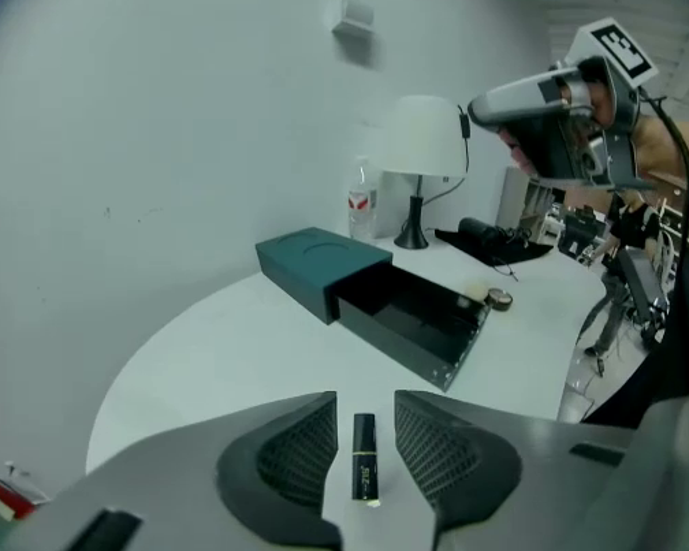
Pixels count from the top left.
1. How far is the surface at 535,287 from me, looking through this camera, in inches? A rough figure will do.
14
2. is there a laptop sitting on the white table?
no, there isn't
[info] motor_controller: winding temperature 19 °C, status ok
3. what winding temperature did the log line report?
the log line reported a winding temperature of 19 °c.
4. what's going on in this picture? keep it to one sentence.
a gripper's jaws are around a small black tube over a white table that has an open teal box, a lamp and a plastic bottle on it.
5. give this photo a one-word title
gripper
